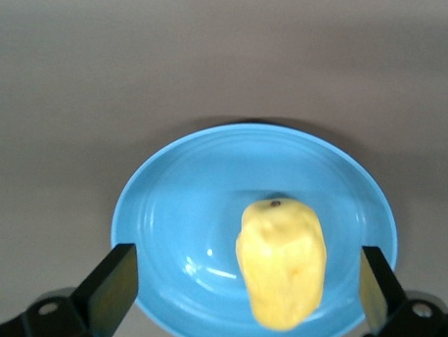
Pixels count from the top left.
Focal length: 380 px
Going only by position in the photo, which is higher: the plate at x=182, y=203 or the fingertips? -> The plate at x=182, y=203 is higher in the photo.
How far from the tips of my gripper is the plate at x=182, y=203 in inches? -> Distance is 4.7in.
